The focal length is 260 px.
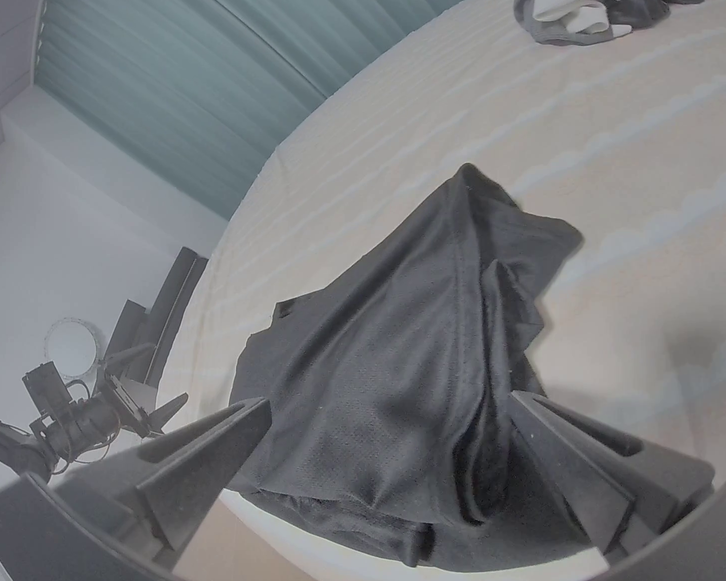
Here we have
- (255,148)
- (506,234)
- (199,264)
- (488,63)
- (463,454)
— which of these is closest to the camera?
(463,454)

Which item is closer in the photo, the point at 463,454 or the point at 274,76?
the point at 463,454

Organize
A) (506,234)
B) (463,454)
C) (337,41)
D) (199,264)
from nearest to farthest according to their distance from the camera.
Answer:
(463,454) < (506,234) < (337,41) < (199,264)

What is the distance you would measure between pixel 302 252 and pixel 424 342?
0.260m

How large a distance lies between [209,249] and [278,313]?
2434 mm

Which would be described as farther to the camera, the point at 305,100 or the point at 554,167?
the point at 305,100

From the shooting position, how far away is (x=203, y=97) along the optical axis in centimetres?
133.0

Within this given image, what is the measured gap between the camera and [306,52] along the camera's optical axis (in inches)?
43.21

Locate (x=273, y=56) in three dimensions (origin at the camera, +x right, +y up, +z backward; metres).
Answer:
(-0.546, 1.319, -1.119)

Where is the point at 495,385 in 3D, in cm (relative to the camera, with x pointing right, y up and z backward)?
(6.0, -4.5, -10.8)

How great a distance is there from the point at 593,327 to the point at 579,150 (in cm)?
12.6

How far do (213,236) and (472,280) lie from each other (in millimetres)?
2669

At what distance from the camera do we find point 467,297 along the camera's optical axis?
12.9 cm

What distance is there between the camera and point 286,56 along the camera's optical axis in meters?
1.117

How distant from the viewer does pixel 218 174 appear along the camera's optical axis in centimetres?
192.5

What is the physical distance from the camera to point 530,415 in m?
0.073

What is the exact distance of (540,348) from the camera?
0.370ft

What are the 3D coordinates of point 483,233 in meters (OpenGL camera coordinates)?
(0.069, 0.032, -0.138)

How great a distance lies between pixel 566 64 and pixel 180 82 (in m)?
2.123

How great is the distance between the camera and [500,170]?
0.175 metres

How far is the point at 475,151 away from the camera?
20.4 centimetres

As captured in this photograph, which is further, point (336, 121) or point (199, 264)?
point (199, 264)

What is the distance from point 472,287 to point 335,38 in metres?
1.617
